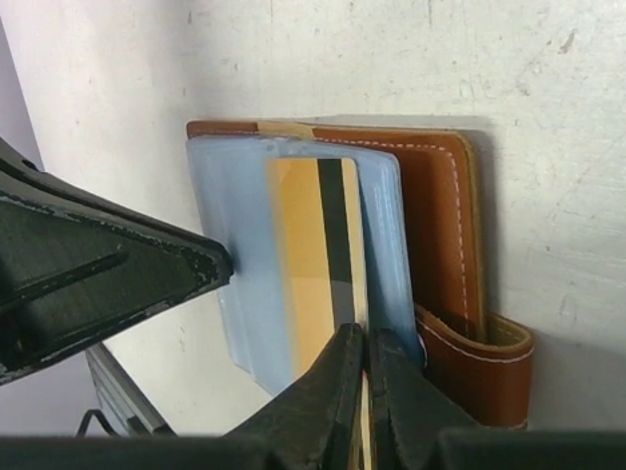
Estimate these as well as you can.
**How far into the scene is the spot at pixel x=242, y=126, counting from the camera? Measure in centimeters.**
21.3 cm

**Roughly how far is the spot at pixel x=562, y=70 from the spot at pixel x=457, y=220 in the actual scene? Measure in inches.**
1.5 in

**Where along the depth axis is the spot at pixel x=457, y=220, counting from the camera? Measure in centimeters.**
12.3 cm

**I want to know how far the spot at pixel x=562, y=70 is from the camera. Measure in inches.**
3.9 in

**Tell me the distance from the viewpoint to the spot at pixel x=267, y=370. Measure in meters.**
0.217 m

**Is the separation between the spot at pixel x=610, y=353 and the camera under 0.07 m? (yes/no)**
No

